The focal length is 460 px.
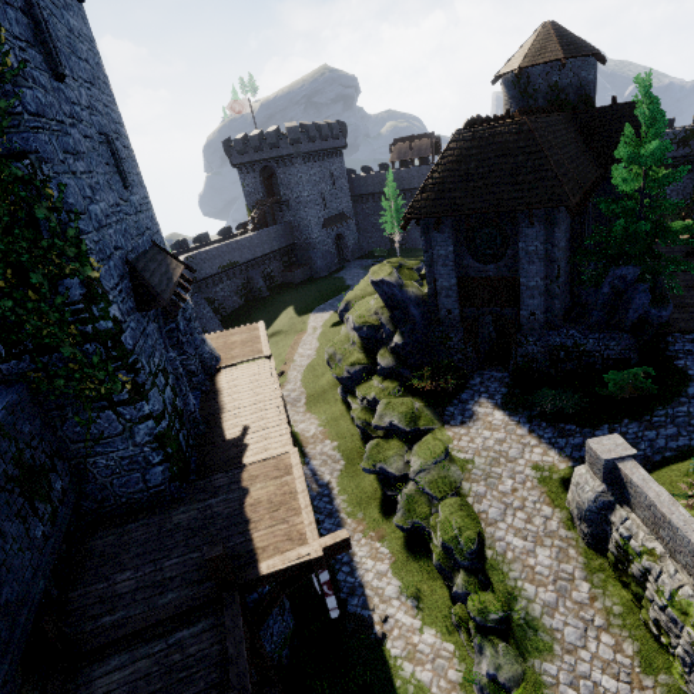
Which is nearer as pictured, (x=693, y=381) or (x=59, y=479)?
(x=59, y=479)

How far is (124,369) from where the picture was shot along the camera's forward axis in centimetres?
1096

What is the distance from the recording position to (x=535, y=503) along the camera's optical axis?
14.7 metres

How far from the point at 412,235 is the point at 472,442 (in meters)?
50.7

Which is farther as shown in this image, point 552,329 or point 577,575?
point 552,329

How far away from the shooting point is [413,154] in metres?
60.2

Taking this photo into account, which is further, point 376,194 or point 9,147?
point 376,194

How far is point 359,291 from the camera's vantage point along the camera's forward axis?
30703mm

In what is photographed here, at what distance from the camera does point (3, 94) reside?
8.84 meters

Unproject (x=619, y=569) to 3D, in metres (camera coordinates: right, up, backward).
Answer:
(7.55, -6.14, -11.93)

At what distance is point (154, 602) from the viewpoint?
912 cm

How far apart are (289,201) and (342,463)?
4259 cm

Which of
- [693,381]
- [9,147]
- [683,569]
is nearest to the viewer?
[9,147]

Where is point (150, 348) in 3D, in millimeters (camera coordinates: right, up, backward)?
(-5207, -52, -12651)

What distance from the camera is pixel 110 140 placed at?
14271 mm

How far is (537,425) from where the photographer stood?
1726 cm

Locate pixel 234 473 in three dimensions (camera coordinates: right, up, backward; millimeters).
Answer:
(-2996, -3451, -12545)

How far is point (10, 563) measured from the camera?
783 cm

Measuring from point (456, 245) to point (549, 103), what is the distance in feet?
43.8

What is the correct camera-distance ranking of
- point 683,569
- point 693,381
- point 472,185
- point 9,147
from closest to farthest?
point 9,147 → point 683,569 → point 693,381 → point 472,185

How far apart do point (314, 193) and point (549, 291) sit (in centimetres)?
4276

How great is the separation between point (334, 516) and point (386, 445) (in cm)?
360

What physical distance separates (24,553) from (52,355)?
4120 millimetres
